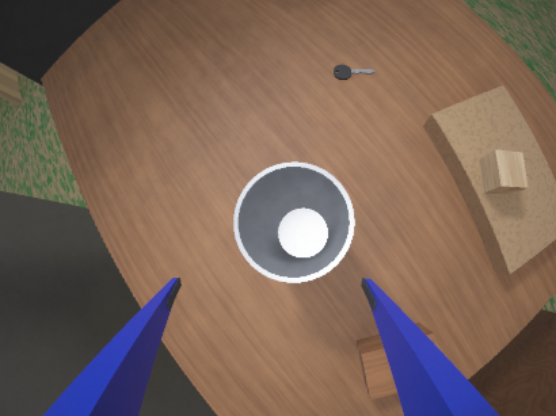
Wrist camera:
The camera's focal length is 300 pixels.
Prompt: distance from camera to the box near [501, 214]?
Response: approximately 22.9 cm

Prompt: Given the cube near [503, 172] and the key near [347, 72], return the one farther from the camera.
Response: the key

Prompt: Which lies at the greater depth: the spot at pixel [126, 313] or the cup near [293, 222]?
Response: the spot at pixel [126, 313]

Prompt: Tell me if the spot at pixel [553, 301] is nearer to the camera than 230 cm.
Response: yep

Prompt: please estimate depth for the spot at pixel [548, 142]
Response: approximately 25.8 cm

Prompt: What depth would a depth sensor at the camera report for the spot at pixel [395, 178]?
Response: approximately 28.1 cm

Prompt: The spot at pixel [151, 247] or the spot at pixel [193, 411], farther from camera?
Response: the spot at pixel [193, 411]

